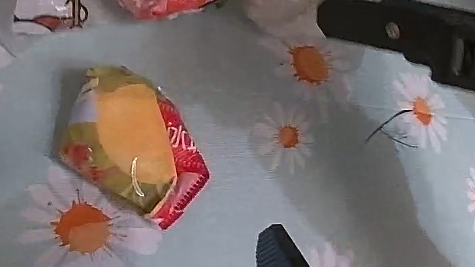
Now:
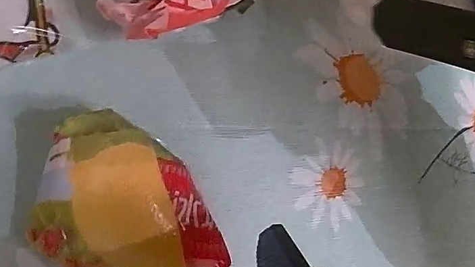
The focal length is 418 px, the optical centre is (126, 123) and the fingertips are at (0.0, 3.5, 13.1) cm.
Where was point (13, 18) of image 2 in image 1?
out of view
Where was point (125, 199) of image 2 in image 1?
[135, 123]
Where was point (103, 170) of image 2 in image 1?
[121, 101]
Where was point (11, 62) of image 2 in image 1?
[51, 31]
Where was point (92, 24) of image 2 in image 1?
[110, 11]
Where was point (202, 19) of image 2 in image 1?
[190, 8]
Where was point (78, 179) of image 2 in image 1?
[102, 107]
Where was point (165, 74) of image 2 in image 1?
[163, 48]
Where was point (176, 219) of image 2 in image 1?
[169, 141]
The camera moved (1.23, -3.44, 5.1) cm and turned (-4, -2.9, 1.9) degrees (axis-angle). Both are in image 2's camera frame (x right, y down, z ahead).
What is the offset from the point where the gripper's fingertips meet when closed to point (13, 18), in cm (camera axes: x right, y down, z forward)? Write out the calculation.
Match in image 1: out of view, so can't triangulate
Depth by eye ≈ 12.8 cm
Right of the camera ≈ -3.6 cm
Down from the camera ≈ -3.4 cm
Offset = (right, down, depth) − fingertips = (-3.6, -3.4, 12.8) − (0.0, 3.5, 13.1) = (-3.6, -6.9, -0.3) cm
Would the fingertips close on that exact spot? no
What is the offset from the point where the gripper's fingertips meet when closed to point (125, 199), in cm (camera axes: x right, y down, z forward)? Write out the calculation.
Match in image 1: (135, 123)
Lens distortion: small
With the camera's turn undone = (135, 123) rotated by (4, 2.9, -1.9) degrees = (156, 93)
Disparity in y = 93 − 199 = -106 px
Pixels from centre = 93 − 123 = -30 px
Depth = (focal length × move down − pixels from centre × move ahead) / disparity = (418 × (-3.44) − (-30) × 5.1) / (-106) = (-1437.92 − (-153)) / (-106) = -1284.92 / (-106) = 12.1 cm
Right of the camera = (x − centre x) × depth / focal length = (125 − 126) × 12.1 / 418 = 0.0 cm
Down from the camera = (y − centre y) × depth / focal length = (199 − 123) × 12.1 / 418 = 2.2 cm
Offset = (right, down, depth) − fingertips = (0.0, 2.2, 12.1) − (0.0, 3.5, 13.1) = (0.0, -1.3, -1.0) cm
Would the fingertips close on that exact spot? maybe
